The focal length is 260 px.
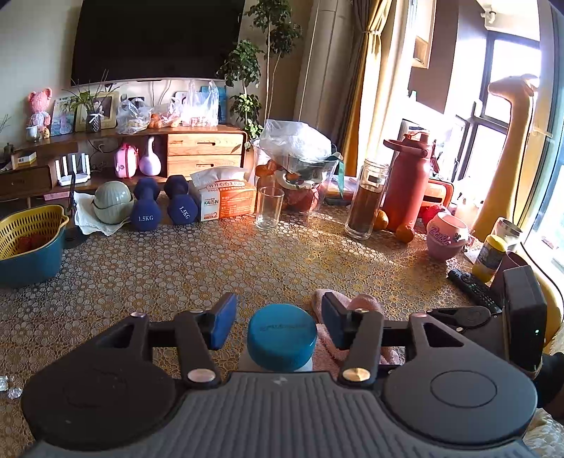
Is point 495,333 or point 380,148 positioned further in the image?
point 380,148

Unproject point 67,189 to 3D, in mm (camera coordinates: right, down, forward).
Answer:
(-1388, -298, 1300)

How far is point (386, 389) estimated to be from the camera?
52mm

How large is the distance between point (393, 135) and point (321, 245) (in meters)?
1.58

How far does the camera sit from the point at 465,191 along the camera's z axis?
2332mm

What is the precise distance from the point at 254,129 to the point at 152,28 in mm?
1071

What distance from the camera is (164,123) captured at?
4.899 ft

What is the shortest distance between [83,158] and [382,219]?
1817 mm

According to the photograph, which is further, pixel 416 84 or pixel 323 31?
pixel 416 84

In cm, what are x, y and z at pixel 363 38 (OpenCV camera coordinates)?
(55.1, -128.5, 130.9)

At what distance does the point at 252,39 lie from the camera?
147.3cm

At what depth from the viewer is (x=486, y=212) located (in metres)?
0.87

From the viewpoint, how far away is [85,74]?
1163 millimetres

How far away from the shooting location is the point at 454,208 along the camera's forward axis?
2.27 metres

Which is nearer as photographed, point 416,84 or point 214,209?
point 214,209

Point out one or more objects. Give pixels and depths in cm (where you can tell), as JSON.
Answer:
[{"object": "table", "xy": [176, 267], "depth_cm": 40.3}, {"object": "window", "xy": [507, 105]}]

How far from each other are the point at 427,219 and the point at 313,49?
1.49m

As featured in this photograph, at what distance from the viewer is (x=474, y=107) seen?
203.9cm
